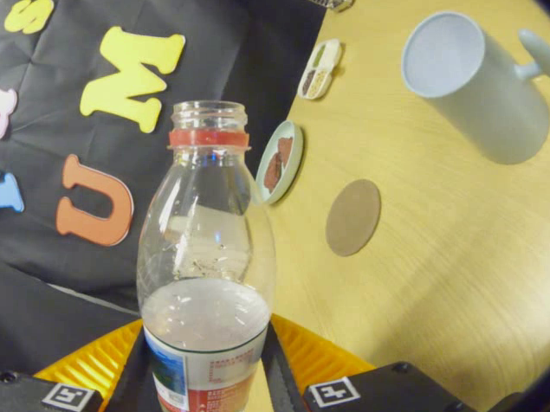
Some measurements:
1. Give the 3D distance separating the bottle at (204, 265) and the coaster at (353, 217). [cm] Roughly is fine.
29 cm
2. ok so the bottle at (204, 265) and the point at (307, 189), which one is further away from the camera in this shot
the point at (307, 189)
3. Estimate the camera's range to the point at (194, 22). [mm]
640 mm
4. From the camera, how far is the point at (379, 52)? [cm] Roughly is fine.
39 cm
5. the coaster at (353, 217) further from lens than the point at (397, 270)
yes
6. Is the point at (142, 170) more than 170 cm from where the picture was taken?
no
